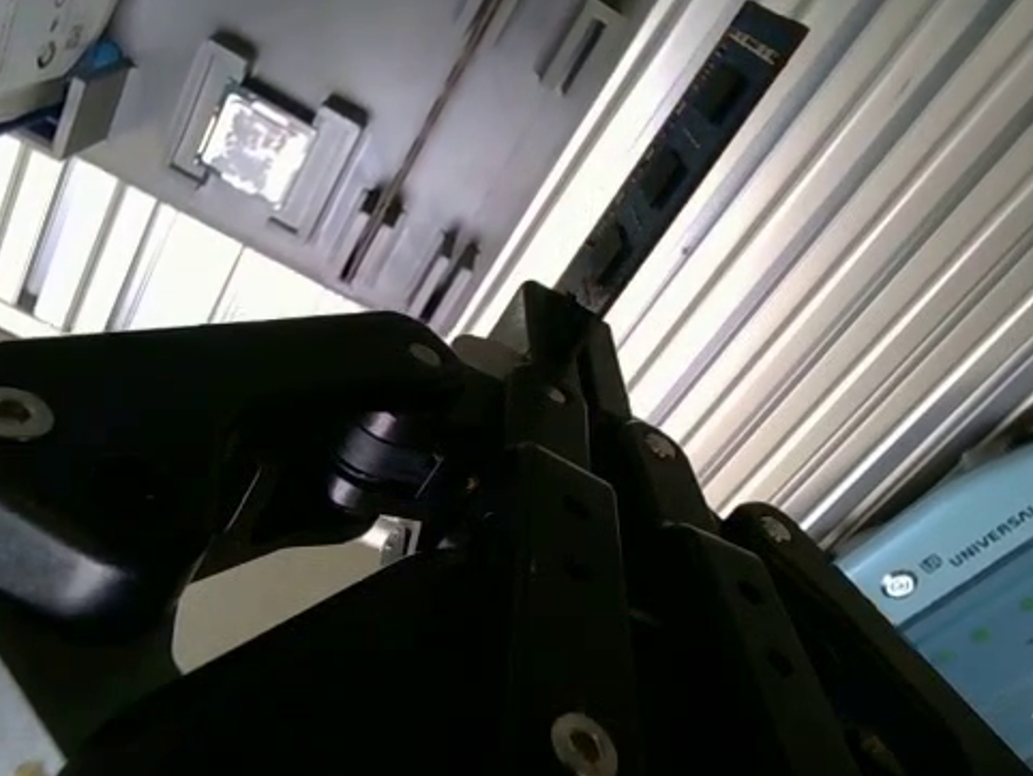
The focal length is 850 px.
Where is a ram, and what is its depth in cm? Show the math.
Position in the image: (689, 140)
Edge pixels: (578, 294), (778, 15)
Apparent size = √((778 − 578)² + (294 − 15)²) = 343 px
Actual size ≈ 5.7 cm
Depth = focal length × actual size ÷ apparent size = 850 × 5.7 ÷ 343 = 14.1 cm
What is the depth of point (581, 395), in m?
0.14
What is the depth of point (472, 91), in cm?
32.4
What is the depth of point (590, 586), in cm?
8.1
